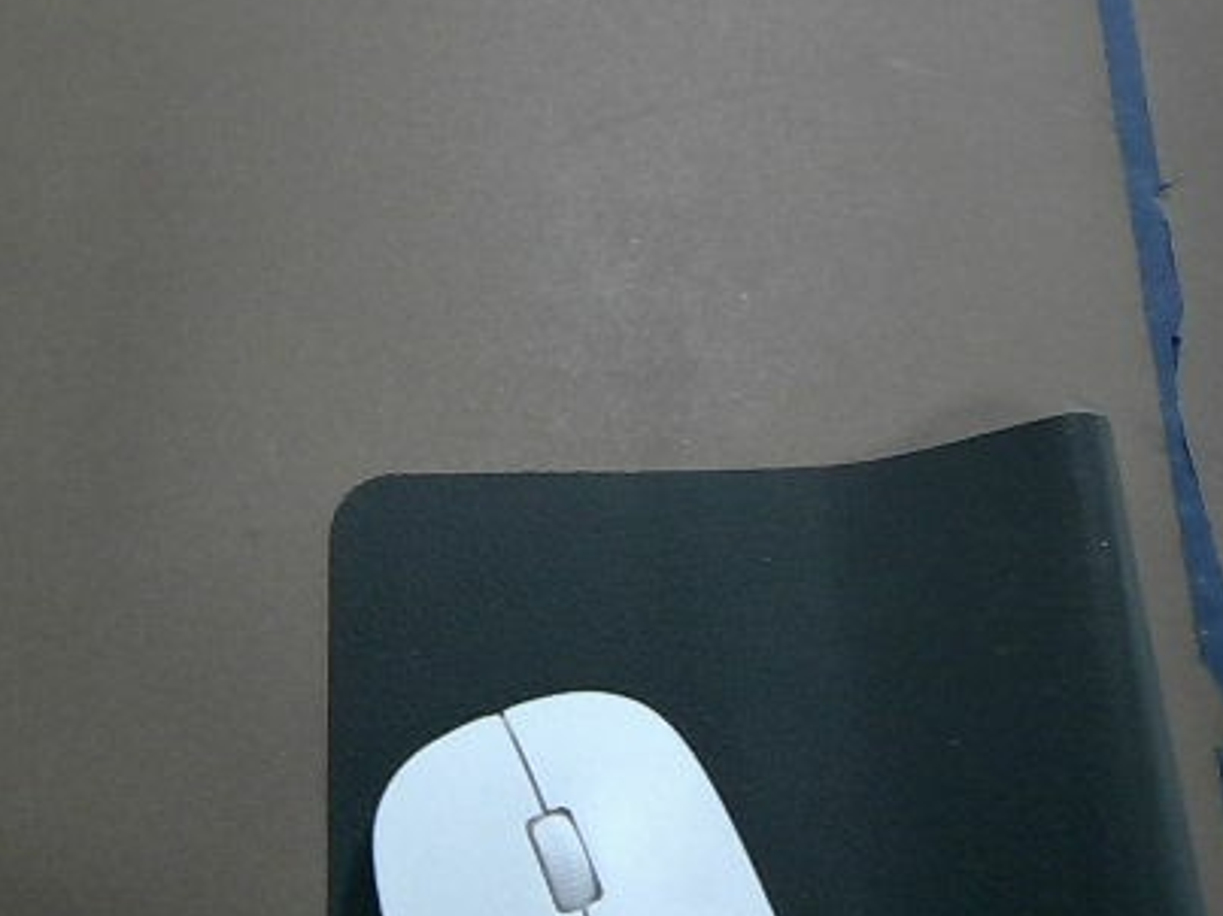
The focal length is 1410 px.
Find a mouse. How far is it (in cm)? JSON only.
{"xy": [569, 890], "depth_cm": 21.7}
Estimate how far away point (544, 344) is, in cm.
28.8
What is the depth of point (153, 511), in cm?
25.4
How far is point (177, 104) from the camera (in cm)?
29.5
